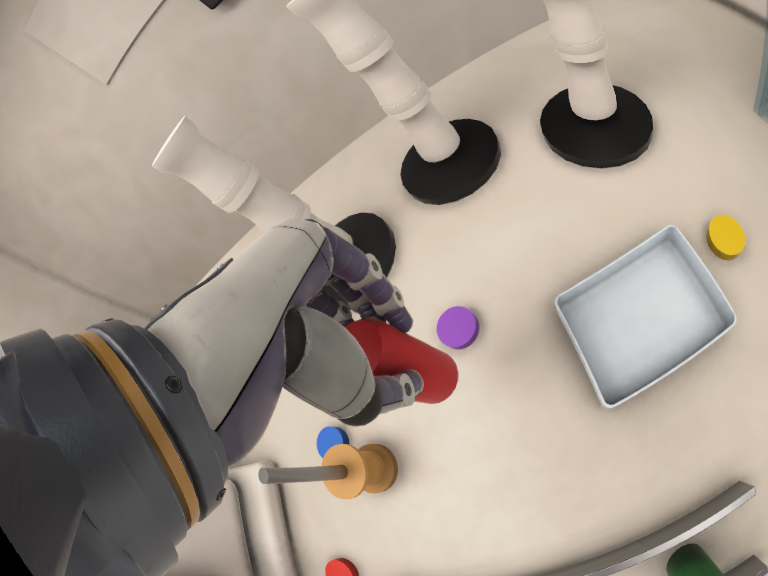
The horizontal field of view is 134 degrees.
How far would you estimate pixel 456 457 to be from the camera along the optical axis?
338 millimetres

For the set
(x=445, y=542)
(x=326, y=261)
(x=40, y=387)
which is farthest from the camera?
(x=445, y=542)

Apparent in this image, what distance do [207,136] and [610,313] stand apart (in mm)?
1695

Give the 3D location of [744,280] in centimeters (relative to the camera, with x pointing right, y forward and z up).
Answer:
(39.7, 20.3, 0.8)

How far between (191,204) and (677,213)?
2003 millimetres

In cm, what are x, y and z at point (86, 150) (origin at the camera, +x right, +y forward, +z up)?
(-153.4, 108.9, 70.9)

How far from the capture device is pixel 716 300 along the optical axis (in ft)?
0.70

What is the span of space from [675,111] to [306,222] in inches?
21.53

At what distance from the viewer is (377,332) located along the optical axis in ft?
0.58

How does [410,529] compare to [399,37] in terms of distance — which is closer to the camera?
[410,529]

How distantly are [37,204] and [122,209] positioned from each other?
0.66 metres

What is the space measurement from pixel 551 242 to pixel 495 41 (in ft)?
4.88

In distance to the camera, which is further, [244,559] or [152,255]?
[152,255]

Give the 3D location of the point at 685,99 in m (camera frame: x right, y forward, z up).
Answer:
(0.463, 0.289, 0.289)

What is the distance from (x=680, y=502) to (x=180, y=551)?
61.9cm

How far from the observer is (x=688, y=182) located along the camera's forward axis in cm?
27.2

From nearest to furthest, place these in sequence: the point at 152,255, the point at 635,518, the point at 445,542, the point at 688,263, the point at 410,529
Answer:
the point at 635,518 < the point at 688,263 < the point at 445,542 < the point at 410,529 < the point at 152,255

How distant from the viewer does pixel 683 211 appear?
271 mm

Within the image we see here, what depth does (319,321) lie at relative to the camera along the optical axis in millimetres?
102

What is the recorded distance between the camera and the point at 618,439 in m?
0.25

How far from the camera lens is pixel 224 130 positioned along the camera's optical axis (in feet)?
4.37

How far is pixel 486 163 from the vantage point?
44.9 cm
